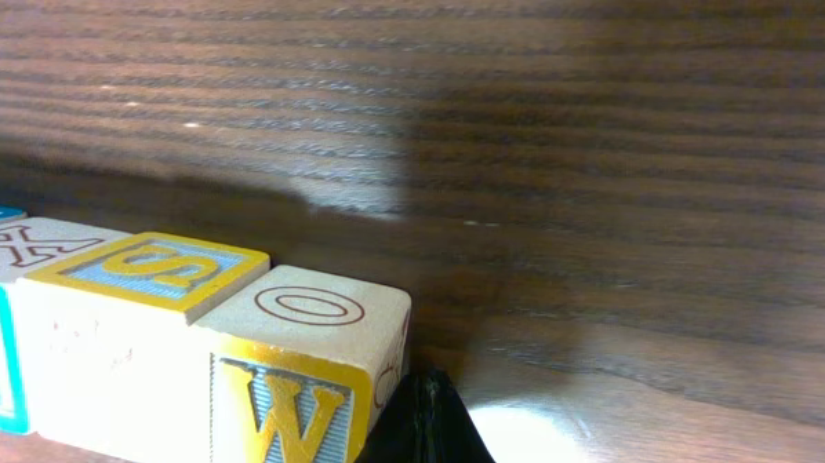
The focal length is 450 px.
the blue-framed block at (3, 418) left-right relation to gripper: left
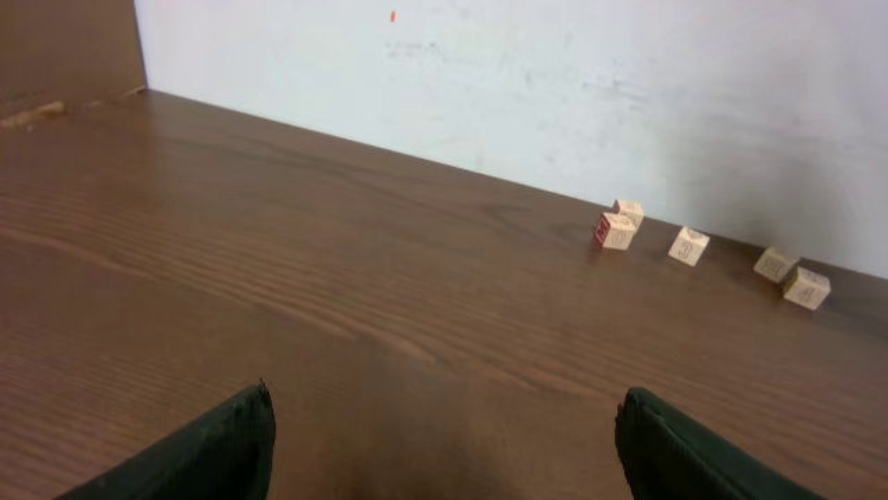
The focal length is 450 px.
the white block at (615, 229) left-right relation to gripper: right
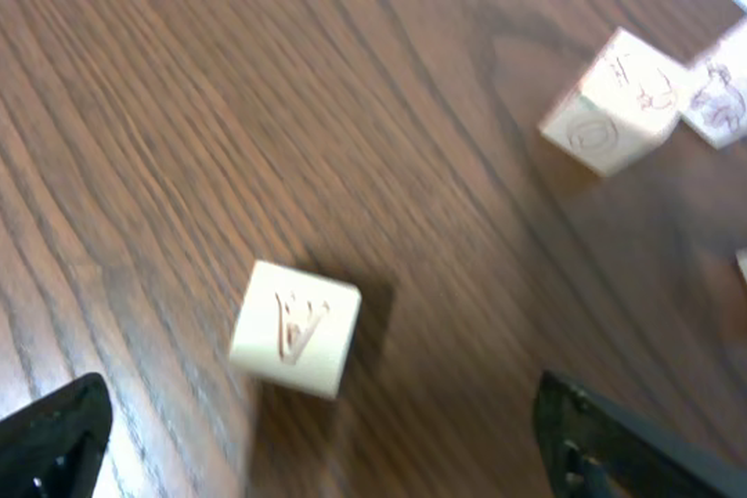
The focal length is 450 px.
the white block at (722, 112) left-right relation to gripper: right
